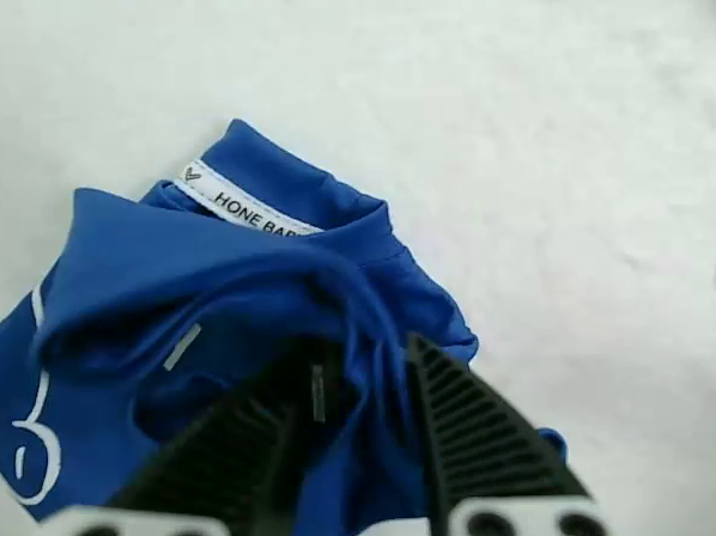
which is nearer, the spot at (x=332, y=401) or the spot at (x=570, y=320) -> That's the spot at (x=332, y=401).
How far is the spot at (x=556, y=407) from me, looking through this camera? In mm, please. -> It's roughly 187 millimeters from the lens.
I wonder if the spot at (x=244, y=469) is further away from the camera than the spot at (x=625, y=359). True or false? -> false
Camera distance of the spot at (x=253, y=531)? In mm, please. -> The spot at (x=253, y=531) sits about 77 millimeters away.
Estimate how far from the lens the spot at (x=48, y=464) is. In mm, please. -> Approximately 142 millimeters.
